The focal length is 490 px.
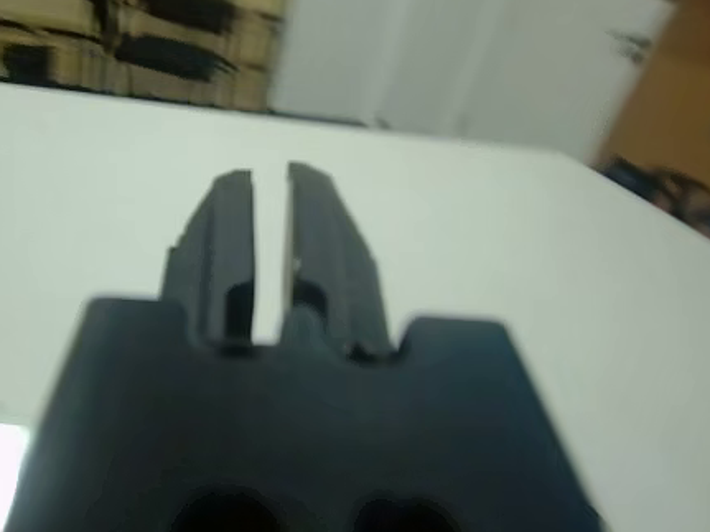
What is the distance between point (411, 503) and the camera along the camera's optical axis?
46mm

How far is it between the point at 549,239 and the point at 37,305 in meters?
0.558

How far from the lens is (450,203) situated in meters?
0.626

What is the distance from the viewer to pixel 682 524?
32.2 centimetres

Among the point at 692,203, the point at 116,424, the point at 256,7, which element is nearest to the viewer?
the point at 116,424

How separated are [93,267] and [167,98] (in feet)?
7.424

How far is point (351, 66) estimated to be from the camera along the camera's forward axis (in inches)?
104.31

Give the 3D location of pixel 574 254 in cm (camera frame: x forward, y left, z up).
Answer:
(61.9, -24.8, 1.6)

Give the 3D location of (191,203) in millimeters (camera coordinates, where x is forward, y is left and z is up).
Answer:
(422, 147, 56)

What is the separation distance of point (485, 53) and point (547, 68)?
1.636 feet

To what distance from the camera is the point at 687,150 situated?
1730mm

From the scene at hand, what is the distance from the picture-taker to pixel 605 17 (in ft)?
7.051

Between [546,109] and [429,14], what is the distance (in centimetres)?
79.5

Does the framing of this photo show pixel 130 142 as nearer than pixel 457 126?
Yes

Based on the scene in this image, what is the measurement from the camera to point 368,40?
2590 millimetres

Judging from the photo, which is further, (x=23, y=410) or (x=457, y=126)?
(x=457, y=126)

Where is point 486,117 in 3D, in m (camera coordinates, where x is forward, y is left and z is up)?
(2.739, -0.704, 0.807)

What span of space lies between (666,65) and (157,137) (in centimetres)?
187.1

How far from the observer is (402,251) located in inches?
19.04

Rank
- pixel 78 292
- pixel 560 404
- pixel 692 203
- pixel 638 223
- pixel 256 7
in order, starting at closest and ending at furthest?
pixel 78 292, pixel 560 404, pixel 638 223, pixel 692 203, pixel 256 7

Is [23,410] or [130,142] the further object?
[130,142]

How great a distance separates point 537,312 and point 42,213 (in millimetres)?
429

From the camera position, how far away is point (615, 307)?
534 millimetres
